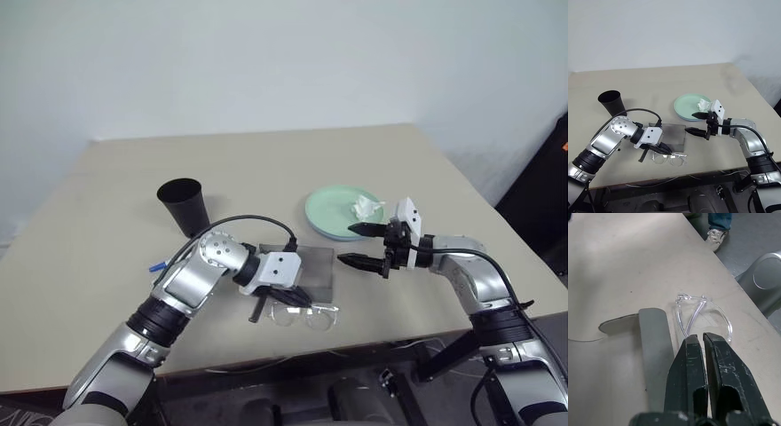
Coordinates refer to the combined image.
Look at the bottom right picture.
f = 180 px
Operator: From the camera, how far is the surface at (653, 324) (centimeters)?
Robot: approximately 14 cm
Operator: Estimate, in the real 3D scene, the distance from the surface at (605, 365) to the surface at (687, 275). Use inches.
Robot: approximately 5 in
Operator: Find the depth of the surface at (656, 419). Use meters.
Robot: approximately 0.05 m
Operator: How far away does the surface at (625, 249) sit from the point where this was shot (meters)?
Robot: approximately 0.24 m
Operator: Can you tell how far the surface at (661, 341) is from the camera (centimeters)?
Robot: approximately 14 cm
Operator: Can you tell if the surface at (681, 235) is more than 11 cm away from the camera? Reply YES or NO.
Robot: YES
